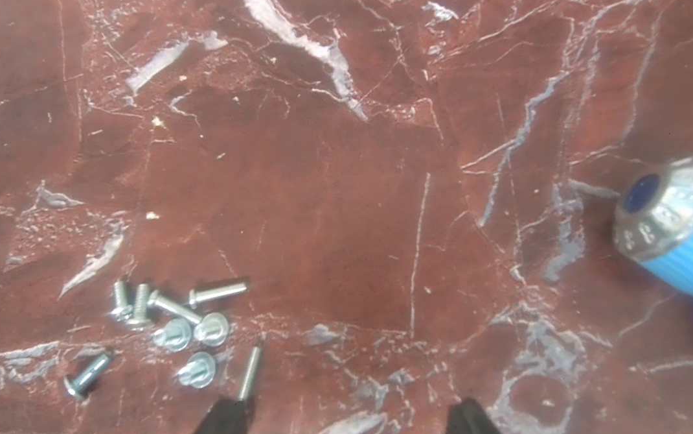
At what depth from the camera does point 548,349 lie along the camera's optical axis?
0.17 metres

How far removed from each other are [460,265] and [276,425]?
0.09 m

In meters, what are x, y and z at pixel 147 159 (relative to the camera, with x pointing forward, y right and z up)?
(0.193, -0.089, 0.024)

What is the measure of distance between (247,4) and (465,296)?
15.7 cm

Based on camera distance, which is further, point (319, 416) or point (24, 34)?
point (24, 34)

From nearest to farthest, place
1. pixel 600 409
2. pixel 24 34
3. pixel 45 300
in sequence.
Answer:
pixel 600 409, pixel 45 300, pixel 24 34

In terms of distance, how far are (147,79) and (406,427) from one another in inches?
6.98

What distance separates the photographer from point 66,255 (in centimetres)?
18.9

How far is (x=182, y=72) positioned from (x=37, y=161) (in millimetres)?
75

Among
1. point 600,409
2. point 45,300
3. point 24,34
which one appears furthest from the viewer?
point 24,34

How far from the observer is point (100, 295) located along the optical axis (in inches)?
7.31

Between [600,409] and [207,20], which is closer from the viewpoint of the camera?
[600,409]

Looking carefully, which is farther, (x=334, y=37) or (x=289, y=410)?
(x=334, y=37)

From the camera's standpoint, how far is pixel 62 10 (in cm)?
20.9

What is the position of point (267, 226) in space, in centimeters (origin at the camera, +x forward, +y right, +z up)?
(18.5, -3.3, -0.3)

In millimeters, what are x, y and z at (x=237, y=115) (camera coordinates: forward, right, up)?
(193, -49, 43)

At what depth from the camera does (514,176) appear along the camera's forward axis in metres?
0.18

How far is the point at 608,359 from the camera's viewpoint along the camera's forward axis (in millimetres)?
167

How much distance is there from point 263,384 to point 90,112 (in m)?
0.14

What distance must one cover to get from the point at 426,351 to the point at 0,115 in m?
0.22

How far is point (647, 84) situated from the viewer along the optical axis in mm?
181

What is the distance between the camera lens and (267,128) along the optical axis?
192mm

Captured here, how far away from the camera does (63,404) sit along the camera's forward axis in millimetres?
180
